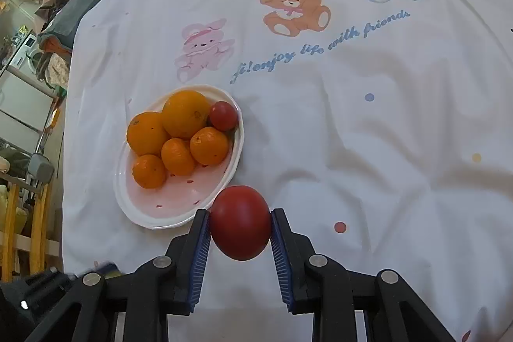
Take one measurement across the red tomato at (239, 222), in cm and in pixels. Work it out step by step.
Actual size: about 3.7 cm
Endpoints: (237, 185), (243, 261)
Size in pixels = sqrt((243 - 237)^2 + (261 - 185)^2) = 76 px
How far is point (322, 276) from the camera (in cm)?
6.6
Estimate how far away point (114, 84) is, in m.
0.432
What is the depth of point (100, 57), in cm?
46.1
